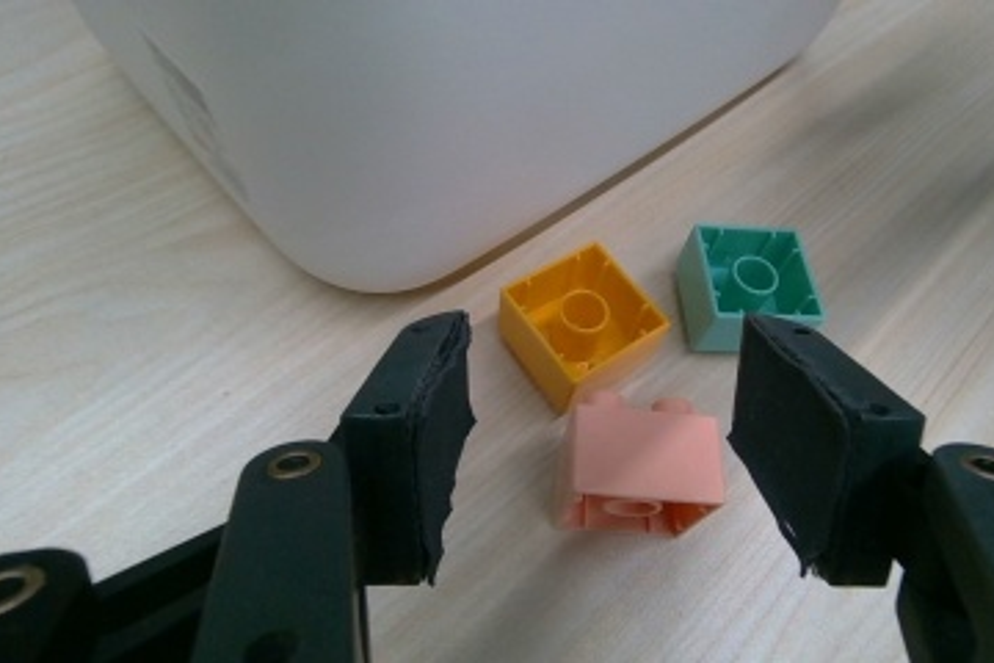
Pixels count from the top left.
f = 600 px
So how far is the pink block at (x=641, y=462) from the bin at (x=454, y=125)?
A: 80.6 cm B: 37.3 cm C: 8.0 cm D: 17.2 cm
Answer:
C
What's the depth to the orange-yellow block at (x=583, y=321)?
A: 15.8 cm B: 26.9 cm
Answer:
A
Quick check: the pink block at (x=641, y=462) wider than 8 cm?
A: No B: Yes
Answer:
A
How far does the pink block at (x=641, y=462) lie from the point of view of this shot?
A: 18.5 cm B: 12.4 cm
Answer:
B
